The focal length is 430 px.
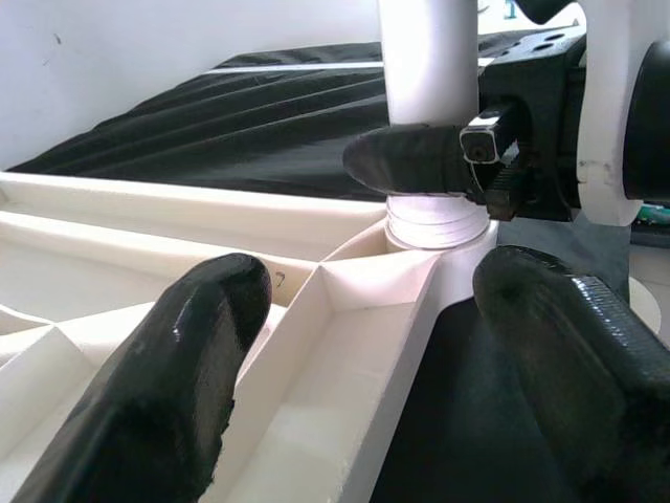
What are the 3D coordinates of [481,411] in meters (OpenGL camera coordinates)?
(0.059, -0.069, -0.182)

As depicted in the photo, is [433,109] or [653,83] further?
[433,109]

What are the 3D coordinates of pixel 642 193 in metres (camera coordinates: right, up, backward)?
(0.088, 0.017, -0.125)

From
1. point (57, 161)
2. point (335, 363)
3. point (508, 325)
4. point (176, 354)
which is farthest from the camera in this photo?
point (57, 161)

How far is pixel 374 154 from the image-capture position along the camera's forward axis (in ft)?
0.58

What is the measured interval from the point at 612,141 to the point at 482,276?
0.203ft

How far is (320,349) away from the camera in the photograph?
193 mm

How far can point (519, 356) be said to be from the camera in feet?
0.28

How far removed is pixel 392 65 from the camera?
170 millimetres

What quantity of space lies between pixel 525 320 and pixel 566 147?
3.06 inches

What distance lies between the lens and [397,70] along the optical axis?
6.66 inches

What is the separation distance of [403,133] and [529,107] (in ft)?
0.16

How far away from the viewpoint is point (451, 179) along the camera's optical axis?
154 mm

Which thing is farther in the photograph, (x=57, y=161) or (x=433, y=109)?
(x=57, y=161)

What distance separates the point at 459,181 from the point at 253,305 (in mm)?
93

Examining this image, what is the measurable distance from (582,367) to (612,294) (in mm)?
15

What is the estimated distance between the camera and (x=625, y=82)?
0.386 feet

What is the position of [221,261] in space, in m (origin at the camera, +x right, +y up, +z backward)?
(-0.027, -0.002, -0.093)

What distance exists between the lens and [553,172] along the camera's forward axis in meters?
0.14

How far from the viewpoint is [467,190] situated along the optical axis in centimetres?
15.2

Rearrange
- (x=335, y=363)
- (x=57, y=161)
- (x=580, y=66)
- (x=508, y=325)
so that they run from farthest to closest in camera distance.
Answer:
(x=57, y=161) > (x=335, y=363) > (x=580, y=66) > (x=508, y=325)

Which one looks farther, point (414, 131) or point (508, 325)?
point (414, 131)
